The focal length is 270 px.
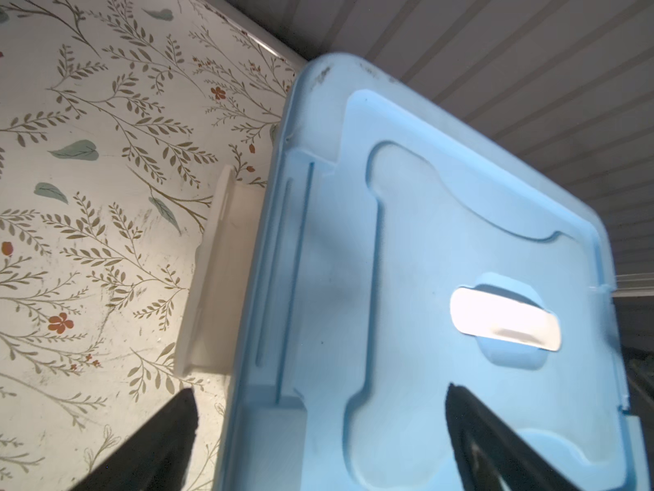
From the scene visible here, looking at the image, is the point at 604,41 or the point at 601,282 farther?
the point at 604,41

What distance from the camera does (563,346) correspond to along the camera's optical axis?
0.203 metres

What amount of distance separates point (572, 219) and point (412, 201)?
0.188m

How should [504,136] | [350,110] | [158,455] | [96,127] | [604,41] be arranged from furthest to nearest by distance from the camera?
1. [504,136]
2. [604,41]
3. [96,127]
4. [350,110]
5. [158,455]

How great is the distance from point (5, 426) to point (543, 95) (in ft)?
1.999

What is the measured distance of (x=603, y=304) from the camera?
0.804 ft

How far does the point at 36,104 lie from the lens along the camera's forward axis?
8.88 inches

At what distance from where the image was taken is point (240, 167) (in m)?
0.299

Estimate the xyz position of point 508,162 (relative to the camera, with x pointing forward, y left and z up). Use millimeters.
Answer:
(206, -134, 57)

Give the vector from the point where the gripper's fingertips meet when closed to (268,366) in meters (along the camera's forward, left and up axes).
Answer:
(0.012, 0.020, 0.007)

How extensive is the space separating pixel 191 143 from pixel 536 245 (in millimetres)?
321

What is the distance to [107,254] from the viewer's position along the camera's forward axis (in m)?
0.229

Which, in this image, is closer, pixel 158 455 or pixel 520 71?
pixel 158 455

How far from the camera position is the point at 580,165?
44.3cm

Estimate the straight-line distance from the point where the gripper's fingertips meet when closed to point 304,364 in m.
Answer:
0.021

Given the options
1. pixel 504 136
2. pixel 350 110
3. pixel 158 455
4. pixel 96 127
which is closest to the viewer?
pixel 158 455

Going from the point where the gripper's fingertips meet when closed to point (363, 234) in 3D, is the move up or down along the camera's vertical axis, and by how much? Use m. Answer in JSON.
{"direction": "up", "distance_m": 0.056}

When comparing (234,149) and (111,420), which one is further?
(234,149)

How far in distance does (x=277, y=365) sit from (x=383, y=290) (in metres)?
0.061

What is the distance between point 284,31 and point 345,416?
1.402 feet

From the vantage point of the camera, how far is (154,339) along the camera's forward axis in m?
0.234

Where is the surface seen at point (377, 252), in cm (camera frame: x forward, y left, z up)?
(14.1, -2.6, -0.3)

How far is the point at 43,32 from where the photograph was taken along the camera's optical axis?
237mm

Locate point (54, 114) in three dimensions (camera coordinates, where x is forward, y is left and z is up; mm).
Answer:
(230, 232, 104)

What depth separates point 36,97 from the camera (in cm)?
22.6

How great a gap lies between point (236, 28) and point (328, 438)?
40.5 cm

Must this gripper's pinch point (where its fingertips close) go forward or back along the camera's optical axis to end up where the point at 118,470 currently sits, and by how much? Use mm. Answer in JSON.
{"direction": "back", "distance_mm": 33}
